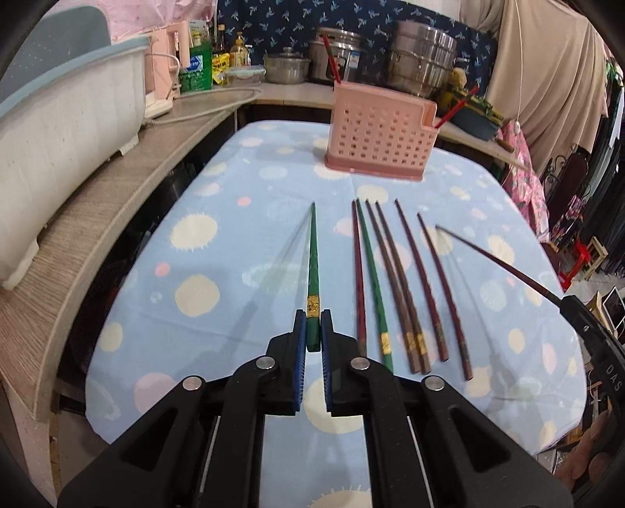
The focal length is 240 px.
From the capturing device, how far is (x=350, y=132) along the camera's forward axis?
13.35 inches

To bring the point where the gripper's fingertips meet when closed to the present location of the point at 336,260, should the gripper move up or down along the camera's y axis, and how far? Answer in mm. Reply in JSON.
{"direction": "up", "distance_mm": 28}

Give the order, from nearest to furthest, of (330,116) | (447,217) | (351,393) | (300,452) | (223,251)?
1. (351,393)
2. (300,452)
3. (223,251)
4. (447,217)
5. (330,116)

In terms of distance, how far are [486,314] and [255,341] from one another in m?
0.259

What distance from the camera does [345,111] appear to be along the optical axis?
0.317 m

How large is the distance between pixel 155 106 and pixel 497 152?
107.4 cm

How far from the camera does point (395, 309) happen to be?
0.226m

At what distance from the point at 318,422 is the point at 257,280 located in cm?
14.5

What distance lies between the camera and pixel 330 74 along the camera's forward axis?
743 millimetres

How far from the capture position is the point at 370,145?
352 mm

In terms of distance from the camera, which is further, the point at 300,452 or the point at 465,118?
the point at 465,118

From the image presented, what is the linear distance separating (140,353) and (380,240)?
289 mm

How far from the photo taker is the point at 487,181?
18.62 inches

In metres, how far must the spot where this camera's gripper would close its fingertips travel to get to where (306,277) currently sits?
0.112

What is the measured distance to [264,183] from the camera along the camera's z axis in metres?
0.342

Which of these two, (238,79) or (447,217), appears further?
(238,79)

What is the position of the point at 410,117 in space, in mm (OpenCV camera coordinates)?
(151, -212, 310)

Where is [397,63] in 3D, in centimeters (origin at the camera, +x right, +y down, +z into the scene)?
(31.3, -70.9, 64.5)

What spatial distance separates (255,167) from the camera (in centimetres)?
37.0

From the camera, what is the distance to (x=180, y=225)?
27.1 cm

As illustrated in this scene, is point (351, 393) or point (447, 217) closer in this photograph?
point (351, 393)

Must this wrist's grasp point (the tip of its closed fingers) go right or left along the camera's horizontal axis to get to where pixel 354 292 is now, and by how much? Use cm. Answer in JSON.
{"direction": "right", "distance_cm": 4.1}

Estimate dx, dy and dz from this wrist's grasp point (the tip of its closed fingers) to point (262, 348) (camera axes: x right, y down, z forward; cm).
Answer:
(-4.3, 4.6, 5.9)

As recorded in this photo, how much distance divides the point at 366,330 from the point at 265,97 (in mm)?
674

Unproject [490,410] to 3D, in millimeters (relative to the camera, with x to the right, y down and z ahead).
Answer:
(176, 156, 151)

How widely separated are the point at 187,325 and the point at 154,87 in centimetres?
57.5

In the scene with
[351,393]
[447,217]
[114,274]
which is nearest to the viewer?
[351,393]
